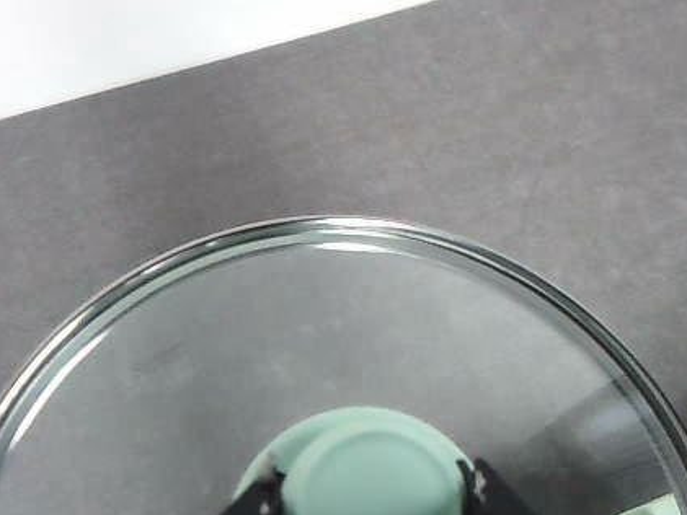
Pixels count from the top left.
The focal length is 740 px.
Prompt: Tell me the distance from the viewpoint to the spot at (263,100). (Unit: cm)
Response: The depth is 50.9 centimetres.

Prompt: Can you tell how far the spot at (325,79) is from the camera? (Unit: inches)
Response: 20.4 inches.

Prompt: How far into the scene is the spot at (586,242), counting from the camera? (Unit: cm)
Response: Estimated at 46.0 centimetres.

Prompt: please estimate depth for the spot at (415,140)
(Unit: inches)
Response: Around 19.5 inches.

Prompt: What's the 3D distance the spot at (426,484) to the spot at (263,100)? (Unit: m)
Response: My estimate is 0.430 metres.

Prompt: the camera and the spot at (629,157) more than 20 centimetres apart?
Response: Yes.

